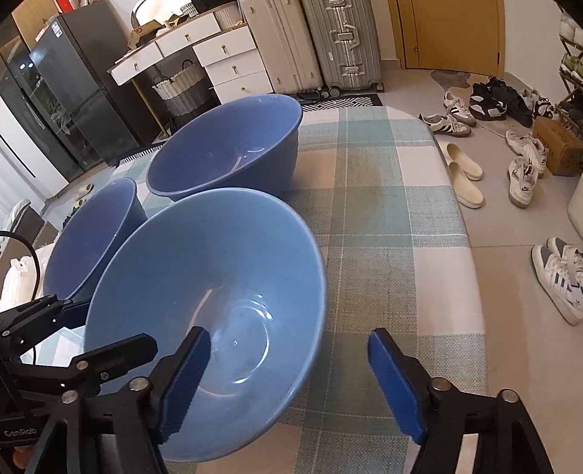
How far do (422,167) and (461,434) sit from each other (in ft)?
0.847

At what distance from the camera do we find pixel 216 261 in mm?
190

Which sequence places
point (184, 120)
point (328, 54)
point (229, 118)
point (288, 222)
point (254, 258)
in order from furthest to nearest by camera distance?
1. point (184, 120)
2. point (328, 54)
3. point (229, 118)
4. point (254, 258)
5. point (288, 222)

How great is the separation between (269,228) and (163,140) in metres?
1.953

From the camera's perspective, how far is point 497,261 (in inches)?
22.20

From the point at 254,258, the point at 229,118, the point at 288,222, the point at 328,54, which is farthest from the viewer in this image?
the point at 328,54

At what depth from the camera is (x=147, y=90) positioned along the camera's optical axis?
4.922 ft

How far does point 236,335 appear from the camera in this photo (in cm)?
17.6

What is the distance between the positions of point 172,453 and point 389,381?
0.099 meters

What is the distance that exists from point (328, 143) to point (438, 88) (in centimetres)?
145.8

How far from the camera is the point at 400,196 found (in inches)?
9.12

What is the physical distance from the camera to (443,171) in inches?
9.40

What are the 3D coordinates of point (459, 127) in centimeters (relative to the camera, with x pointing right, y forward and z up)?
(70.2, 87.3, 48.2)

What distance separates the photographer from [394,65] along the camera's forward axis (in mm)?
1476

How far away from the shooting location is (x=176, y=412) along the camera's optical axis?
0.066 metres

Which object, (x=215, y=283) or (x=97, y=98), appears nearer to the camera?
(x=215, y=283)

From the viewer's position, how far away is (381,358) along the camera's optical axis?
0.092m

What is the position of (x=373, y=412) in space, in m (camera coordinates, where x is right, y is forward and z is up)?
(0.053, 0.134, -0.110)

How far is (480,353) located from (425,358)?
4.3cm

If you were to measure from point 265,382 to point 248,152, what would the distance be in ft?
0.816

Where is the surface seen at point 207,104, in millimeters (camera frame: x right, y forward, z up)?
(-553, 1551, 907)

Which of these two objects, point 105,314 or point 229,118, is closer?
point 105,314

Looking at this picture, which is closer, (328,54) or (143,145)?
(328,54)
